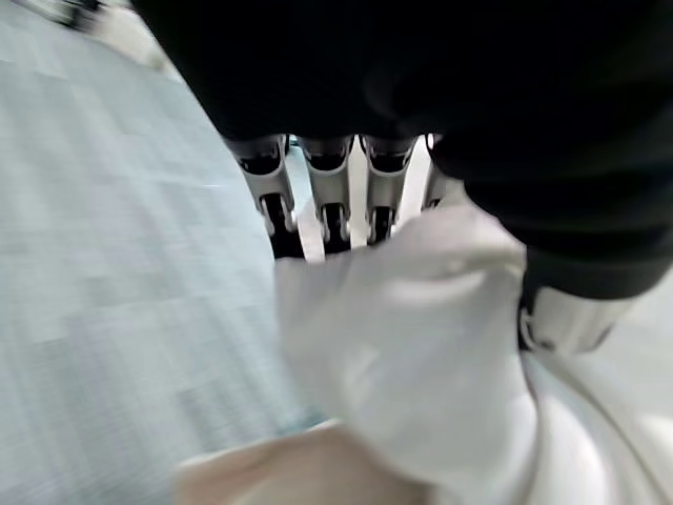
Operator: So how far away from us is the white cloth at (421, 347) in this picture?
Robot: Close to 11.0 centimetres.
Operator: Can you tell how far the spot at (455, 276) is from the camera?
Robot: Maybe 11.5 centimetres.
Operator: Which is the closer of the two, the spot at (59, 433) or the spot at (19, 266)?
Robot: The spot at (59, 433), by the look of it.
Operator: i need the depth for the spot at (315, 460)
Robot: Looks like 16.4 centimetres.
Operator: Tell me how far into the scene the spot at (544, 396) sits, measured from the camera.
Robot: Looks like 10.4 centimetres.
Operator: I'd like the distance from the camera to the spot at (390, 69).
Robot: It's roughly 5.6 centimetres from the lens.
